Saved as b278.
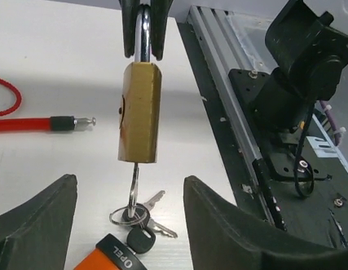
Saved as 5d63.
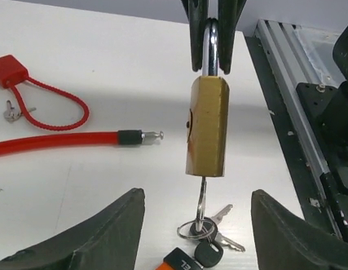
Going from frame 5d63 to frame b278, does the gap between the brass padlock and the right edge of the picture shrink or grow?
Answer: Grow
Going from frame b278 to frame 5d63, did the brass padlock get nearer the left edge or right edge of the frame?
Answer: Right edge
